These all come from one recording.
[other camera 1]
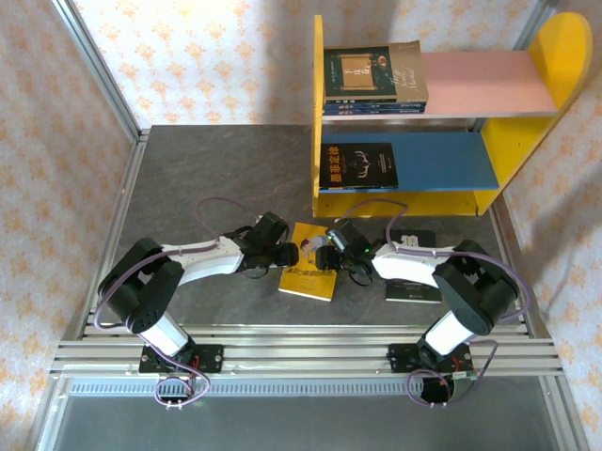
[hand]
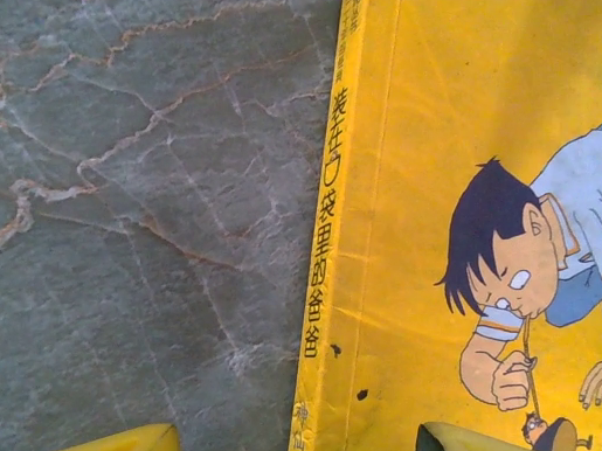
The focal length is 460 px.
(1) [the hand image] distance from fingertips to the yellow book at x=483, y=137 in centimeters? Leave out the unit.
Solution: 8.1
